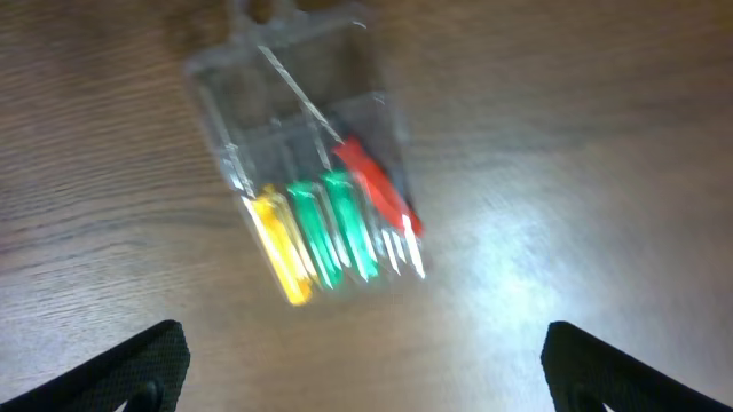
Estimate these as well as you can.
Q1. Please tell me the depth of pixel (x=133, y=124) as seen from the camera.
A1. 15.5 cm

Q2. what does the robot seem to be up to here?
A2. picking up a small plastic case

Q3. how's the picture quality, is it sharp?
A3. no, it's pretty blurry and there's a bright glare on the right.

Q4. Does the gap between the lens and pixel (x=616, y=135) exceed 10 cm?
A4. yes

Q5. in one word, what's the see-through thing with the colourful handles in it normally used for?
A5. storage

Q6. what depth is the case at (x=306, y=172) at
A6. 15.9 cm

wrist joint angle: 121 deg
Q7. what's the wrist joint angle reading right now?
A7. 121 degrees

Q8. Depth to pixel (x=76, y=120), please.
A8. 15.4 cm

